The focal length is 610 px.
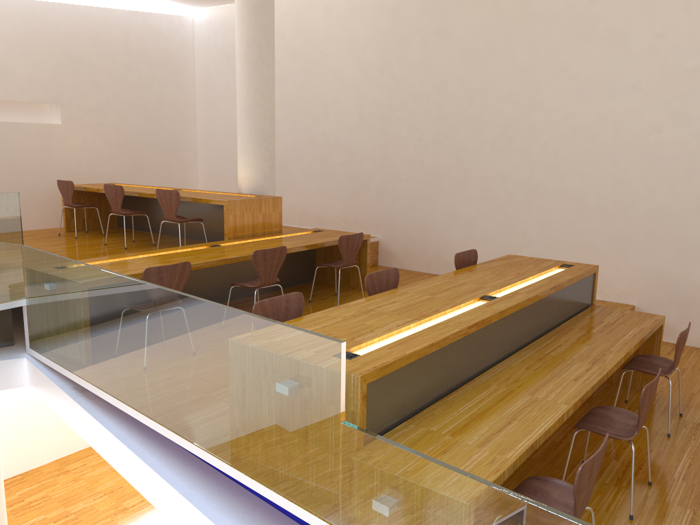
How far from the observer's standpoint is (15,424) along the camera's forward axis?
26.7 feet

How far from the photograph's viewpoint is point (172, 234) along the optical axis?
763 centimetres

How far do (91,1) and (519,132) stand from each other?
6.10m

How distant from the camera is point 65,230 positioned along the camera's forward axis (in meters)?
7.83

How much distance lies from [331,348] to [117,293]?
1.68 m

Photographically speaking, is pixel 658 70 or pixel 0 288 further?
pixel 658 70

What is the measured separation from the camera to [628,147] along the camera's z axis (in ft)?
19.4

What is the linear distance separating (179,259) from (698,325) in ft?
15.7

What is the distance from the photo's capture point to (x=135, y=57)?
885 cm

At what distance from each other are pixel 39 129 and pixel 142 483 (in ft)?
20.1

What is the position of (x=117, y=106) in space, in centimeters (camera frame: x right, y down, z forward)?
(-335, -224, 872)

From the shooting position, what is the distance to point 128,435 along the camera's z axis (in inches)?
142

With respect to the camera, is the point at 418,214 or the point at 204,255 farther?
the point at 418,214

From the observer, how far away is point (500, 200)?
6.79m

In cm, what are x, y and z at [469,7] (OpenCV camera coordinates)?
(132, -282, 672)

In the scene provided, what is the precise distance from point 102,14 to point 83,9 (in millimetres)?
287

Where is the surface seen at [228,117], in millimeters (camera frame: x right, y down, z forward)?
(-1870, -2239, 9344)

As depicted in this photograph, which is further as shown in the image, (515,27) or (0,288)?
(515,27)

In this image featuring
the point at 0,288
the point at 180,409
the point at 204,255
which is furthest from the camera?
the point at 204,255

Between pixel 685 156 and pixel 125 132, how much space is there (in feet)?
23.7

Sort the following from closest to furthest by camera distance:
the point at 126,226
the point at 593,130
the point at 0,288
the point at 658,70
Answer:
the point at 0,288 → the point at 658,70 → the point at 593,130 → the point at 126,226

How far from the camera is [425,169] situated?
289 inches

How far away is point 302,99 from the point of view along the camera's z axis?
8.38 metres
